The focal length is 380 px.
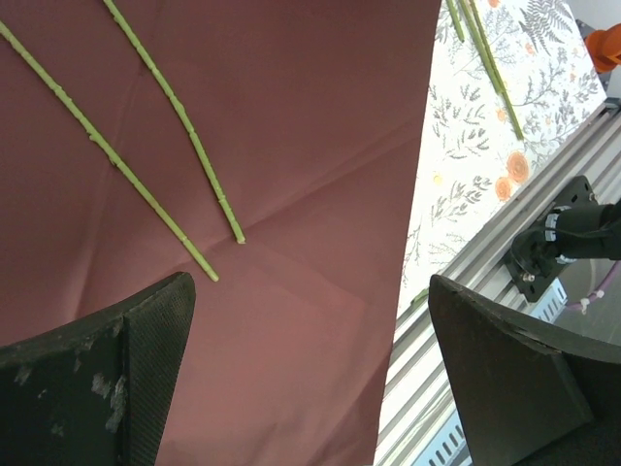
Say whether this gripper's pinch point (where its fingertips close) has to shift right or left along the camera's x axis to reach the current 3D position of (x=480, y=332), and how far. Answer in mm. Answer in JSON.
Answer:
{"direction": "right", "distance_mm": 46}

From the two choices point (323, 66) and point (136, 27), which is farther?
point (323, 66)

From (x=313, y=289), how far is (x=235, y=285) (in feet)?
0.226

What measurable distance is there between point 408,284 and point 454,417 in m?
0.149

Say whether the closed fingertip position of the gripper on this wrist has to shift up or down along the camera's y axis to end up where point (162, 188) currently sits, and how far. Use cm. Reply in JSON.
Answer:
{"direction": "up", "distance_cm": 5.2}

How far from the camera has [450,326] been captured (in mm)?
124

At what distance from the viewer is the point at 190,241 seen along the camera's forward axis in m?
0.283

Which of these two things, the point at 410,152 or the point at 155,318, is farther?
the point at 410,152

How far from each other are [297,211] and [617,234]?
33.6 centimetres

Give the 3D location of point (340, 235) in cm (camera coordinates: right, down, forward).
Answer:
(3.0, 0.2, 34.1)

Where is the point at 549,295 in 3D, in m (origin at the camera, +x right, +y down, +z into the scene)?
(0.302, 0.077, 0.468)

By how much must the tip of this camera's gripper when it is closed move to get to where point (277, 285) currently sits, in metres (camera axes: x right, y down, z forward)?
(-0.026, 0.024, 0.162)

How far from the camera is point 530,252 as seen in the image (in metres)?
0.442

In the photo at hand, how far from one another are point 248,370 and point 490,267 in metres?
0.294

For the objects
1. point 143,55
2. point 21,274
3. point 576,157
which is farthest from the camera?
point 576,157

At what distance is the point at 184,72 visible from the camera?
290mm

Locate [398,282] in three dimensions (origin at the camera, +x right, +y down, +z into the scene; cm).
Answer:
(8.8, 4.7, 36.6)

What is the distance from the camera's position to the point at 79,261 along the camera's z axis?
251mm

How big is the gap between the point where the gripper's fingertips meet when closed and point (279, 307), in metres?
0.169

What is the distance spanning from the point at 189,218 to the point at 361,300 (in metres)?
0.167

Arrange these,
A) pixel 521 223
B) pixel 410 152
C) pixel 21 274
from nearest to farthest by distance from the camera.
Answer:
pixel 21 274 → pixel 410 152 → pixel 521 223

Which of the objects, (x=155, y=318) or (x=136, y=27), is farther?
(x=136, y=27)

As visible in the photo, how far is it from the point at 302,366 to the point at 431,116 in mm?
285

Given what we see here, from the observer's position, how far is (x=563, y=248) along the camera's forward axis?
449mm

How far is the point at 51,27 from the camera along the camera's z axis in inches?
9.97

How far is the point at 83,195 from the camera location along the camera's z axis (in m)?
0.255

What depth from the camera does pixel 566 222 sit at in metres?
0.444
